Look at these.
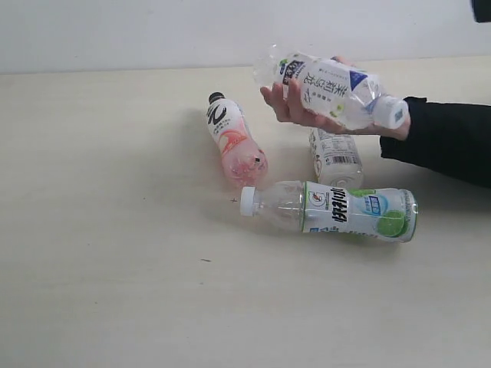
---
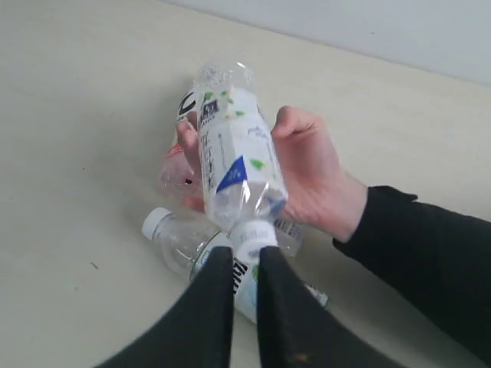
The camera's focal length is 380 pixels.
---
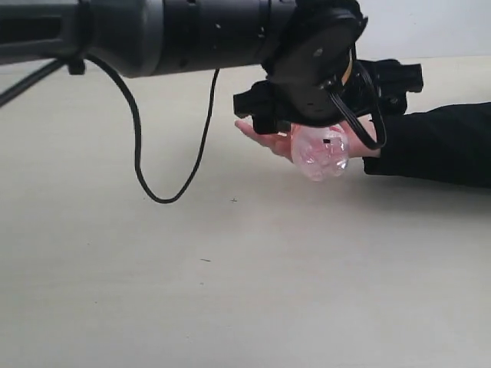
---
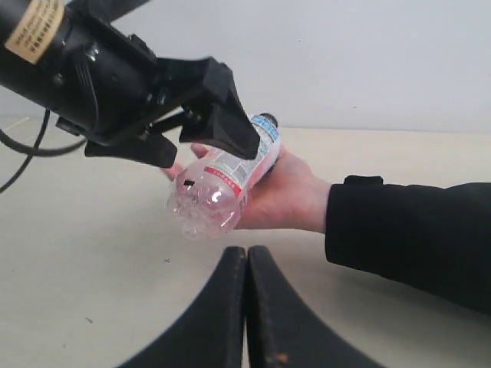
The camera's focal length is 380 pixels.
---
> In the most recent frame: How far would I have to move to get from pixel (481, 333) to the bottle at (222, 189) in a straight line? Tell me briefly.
It's about 26.8 cm.
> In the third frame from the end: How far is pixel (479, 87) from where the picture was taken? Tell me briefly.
60.0 cm.
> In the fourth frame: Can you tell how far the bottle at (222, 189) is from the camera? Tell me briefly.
Depth: 30.0 cm.
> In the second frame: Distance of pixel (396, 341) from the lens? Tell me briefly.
Roughly 41.7 cm from the viewpoint.
